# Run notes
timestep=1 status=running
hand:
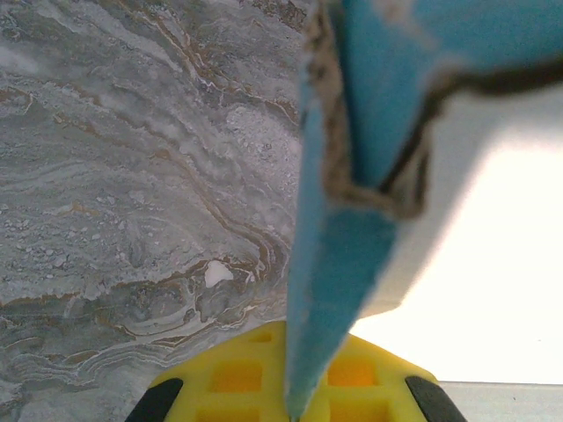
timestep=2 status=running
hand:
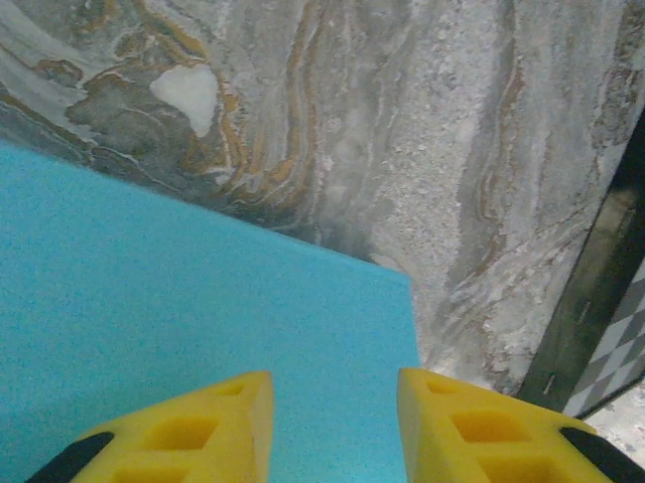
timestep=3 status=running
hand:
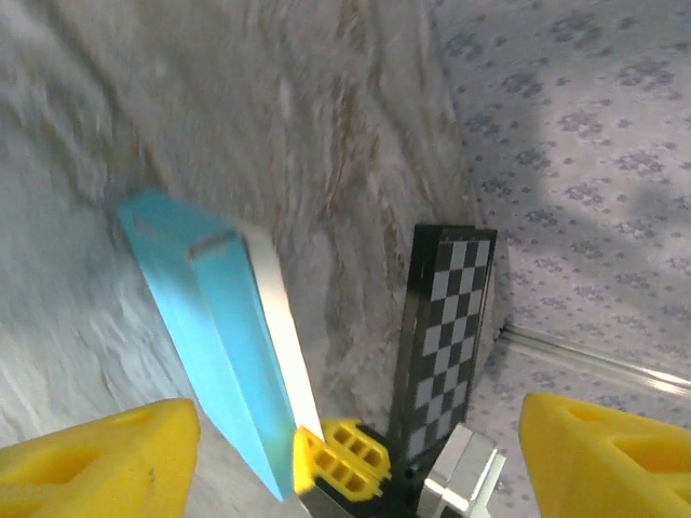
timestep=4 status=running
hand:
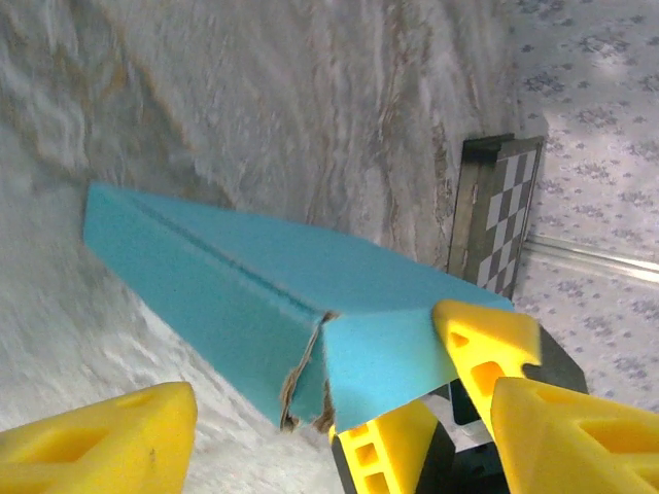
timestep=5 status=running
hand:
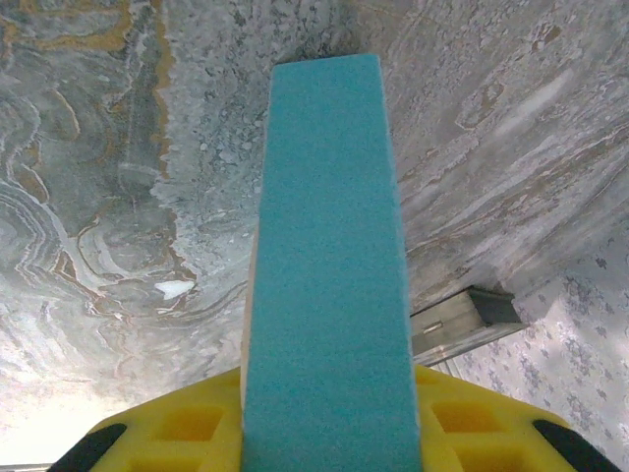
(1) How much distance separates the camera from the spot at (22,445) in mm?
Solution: 399
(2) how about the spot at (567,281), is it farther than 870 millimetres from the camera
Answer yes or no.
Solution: no
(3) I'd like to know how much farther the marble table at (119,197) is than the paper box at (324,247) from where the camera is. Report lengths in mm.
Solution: 54
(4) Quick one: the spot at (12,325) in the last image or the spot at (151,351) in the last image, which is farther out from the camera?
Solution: spot at (151,351) in the last image
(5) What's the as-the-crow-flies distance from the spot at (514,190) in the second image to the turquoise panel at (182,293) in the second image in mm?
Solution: 201
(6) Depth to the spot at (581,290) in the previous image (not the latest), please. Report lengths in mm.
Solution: 811
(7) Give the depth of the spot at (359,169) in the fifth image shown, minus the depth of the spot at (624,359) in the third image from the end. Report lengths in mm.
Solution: -751
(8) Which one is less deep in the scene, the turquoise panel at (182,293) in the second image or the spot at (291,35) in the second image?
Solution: turquoise panel at (182,293) in the second image
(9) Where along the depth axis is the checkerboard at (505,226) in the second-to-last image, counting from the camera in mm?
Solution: 524
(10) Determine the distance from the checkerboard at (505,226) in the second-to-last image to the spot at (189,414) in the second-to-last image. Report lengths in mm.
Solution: 506
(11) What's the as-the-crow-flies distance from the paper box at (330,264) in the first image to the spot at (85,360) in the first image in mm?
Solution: 208
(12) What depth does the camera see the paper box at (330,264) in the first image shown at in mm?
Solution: 46
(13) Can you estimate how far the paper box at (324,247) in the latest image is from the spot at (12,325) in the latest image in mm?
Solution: 183
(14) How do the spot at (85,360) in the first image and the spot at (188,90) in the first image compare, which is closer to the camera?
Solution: spot at (85,360) in the first image
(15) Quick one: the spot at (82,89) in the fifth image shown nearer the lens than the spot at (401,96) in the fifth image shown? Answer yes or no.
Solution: yes
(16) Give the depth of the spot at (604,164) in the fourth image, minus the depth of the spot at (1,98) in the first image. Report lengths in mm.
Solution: 422
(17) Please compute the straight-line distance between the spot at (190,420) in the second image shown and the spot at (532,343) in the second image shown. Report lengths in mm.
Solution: 350
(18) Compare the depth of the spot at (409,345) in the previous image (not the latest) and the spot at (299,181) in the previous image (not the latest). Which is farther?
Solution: spot at (299,181) in the previous image (not the latest)
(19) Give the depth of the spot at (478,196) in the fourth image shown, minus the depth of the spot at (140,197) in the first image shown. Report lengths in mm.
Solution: 237
